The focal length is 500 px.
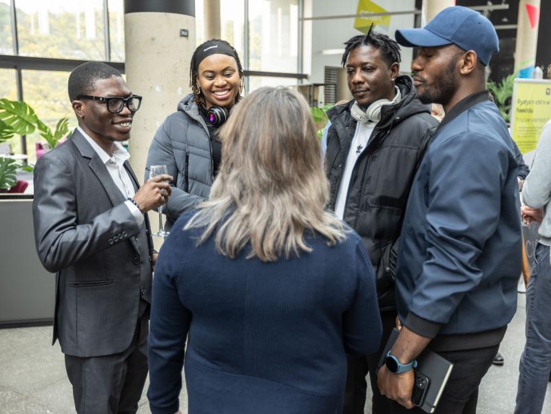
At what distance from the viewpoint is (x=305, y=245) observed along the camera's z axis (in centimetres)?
122

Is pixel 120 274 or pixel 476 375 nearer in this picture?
pixel 476 375

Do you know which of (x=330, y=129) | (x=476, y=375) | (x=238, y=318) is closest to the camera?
(x=238, y=318)

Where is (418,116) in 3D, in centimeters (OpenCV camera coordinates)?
(64, -40, 221)

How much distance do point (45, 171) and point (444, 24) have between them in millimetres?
1529

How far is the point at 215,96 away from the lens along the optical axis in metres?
2.67

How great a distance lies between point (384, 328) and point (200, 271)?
4.09ft

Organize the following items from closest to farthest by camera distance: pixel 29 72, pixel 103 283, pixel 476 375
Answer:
pixel 476 375 < pixel 103 283 < pixel 29 72

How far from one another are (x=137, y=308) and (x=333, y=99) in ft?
46.2

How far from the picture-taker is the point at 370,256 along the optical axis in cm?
211

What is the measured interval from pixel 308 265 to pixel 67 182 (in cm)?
112

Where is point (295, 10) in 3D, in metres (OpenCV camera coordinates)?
(0.62, -5.94, 15.13)

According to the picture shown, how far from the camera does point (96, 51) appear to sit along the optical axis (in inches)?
469

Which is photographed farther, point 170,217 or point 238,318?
point 170,217

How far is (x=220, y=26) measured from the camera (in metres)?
12.6

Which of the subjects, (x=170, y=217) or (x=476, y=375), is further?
(x=170, y=217)

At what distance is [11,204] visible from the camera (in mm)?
4194

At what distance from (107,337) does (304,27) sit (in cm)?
1468

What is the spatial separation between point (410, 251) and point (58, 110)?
1129cm

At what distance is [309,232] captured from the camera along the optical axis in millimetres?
1249

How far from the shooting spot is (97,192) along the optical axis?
199cm

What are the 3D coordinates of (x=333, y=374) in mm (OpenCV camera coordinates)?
(154, 446, 1331)

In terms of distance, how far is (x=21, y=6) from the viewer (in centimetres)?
1091
